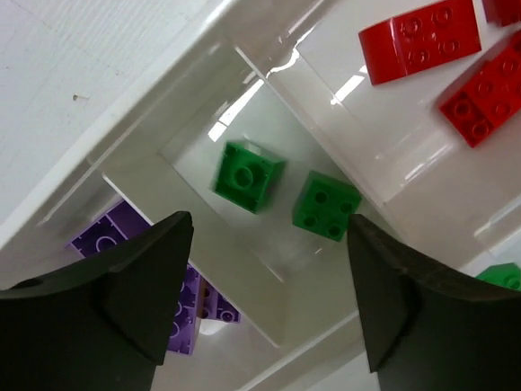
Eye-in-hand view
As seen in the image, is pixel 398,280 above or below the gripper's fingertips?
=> Below
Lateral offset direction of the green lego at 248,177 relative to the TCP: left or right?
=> Left
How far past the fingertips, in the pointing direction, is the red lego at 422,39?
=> Roughly 3.7 inches
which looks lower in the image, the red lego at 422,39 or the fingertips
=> The fingertips
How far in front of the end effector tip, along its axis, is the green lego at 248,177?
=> Roughly 1.9 inches
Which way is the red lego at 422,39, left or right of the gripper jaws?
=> Right
